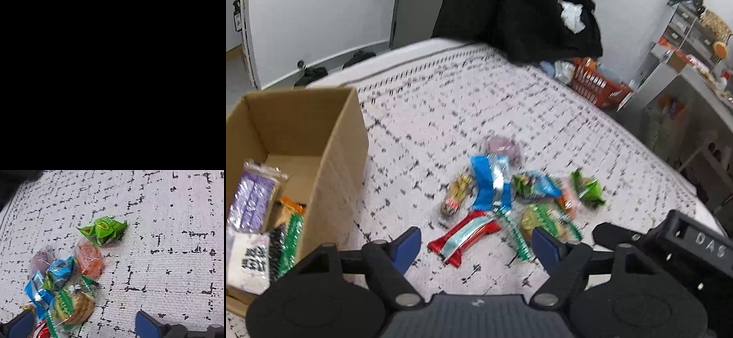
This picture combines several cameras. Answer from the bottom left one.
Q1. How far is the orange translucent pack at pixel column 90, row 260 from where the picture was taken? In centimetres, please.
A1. 23.5 centimetres

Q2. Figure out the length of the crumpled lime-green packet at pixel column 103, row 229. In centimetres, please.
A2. 5.5 centimetres

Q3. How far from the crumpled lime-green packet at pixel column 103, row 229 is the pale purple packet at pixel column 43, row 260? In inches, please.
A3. 4.7 inches

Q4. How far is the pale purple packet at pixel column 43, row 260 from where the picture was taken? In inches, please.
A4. 11.9 inches

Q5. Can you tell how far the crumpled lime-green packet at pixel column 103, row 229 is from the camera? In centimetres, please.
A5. 22.5 centimetres

